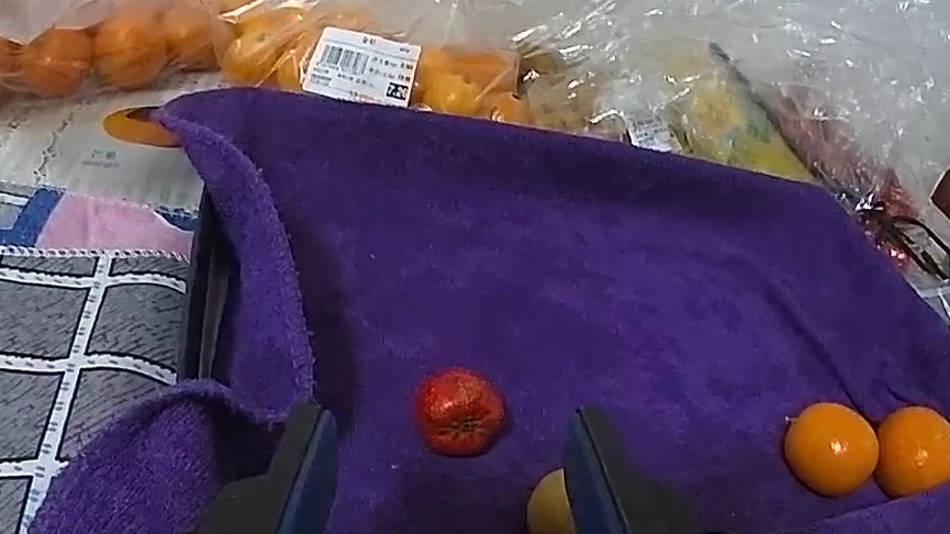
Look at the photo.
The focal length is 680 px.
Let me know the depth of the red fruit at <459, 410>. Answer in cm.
18.2 cm
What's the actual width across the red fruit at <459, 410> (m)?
0.025 m
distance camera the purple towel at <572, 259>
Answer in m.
0.285 m
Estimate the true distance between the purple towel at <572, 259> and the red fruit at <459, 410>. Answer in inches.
4.8 in
